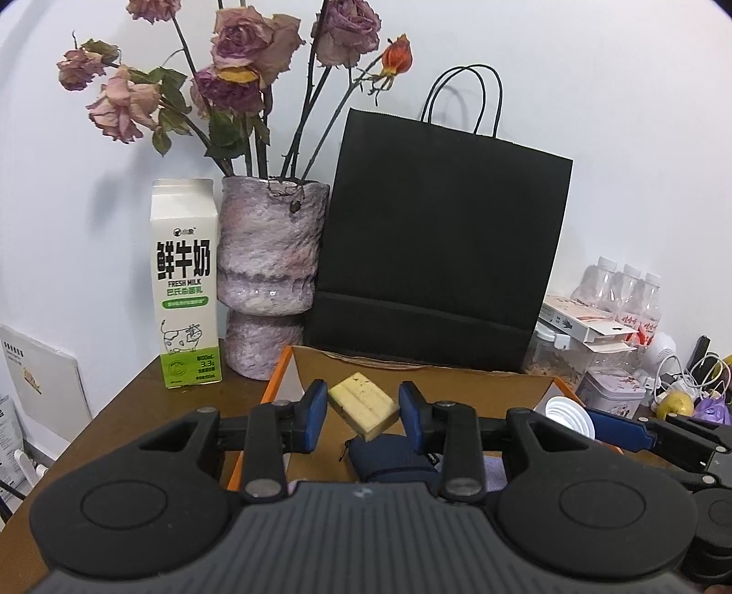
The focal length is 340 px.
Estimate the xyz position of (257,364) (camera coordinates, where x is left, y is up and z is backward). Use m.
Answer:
(0.129, -0.072, -0.394)

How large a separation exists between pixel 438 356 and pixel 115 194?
56.2 cm

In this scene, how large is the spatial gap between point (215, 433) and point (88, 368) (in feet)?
2.431

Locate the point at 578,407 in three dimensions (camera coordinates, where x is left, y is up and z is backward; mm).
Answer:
(-134, -65, -177)

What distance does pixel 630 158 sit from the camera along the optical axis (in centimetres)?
38.9

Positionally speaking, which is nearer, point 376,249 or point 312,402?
point 312,402

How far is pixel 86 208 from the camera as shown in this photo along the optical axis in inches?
17.53

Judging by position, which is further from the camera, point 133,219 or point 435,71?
point 133,219

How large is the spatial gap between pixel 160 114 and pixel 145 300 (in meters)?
0.353

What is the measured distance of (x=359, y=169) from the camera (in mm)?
328

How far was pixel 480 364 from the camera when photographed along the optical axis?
0.378 metres

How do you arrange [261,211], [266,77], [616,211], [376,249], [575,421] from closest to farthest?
[575,421]
[266,77]
[261,211]
[376,249]
[616,211]

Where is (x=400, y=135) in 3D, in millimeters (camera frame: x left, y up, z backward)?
(-36, 173, -318)

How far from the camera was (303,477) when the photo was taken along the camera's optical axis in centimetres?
27.3

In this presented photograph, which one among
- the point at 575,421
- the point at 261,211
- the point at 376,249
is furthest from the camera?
the point at 376,249

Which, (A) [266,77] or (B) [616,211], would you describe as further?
(B) [616,211]

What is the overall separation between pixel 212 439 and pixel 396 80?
459 millimetres

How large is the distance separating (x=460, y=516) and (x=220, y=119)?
37.6 centimetres

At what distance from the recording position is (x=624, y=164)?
39.3cm

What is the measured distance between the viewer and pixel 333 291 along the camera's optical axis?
1.199ft

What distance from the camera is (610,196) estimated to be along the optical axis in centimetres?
41.4

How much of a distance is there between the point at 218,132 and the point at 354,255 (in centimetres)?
19.9

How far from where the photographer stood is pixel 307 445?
0.327 ft
